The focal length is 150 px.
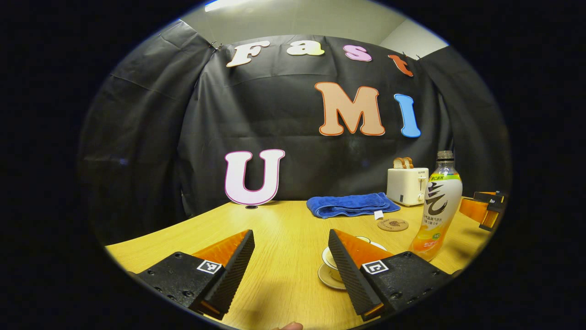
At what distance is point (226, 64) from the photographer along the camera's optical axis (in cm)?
63.5

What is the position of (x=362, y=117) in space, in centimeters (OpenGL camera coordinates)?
(34.7, 28.1, -62.0)

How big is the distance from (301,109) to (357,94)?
31.8 centimetres

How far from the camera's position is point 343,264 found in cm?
8.5

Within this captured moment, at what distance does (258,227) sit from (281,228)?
62 millimetres

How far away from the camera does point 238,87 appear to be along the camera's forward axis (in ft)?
2.192

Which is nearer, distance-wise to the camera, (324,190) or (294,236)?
(294,236)

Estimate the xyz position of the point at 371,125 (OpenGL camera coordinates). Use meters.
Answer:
(0.395, 0.236, -0.616)

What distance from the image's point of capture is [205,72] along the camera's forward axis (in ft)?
1.888

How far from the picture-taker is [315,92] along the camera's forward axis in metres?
0.630

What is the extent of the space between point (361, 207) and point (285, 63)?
0.897 metres

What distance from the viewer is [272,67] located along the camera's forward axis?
64.6cm

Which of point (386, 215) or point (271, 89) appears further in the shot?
point (271, 89)

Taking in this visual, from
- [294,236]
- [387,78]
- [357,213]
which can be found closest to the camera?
[294,236]

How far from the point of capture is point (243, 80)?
66.3 centimetres

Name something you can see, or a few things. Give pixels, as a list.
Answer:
- teacup (330, 261)
- water bottle (437, 206)

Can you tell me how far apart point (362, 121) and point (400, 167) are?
30.7 centimetres

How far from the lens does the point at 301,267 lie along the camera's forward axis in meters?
0.184
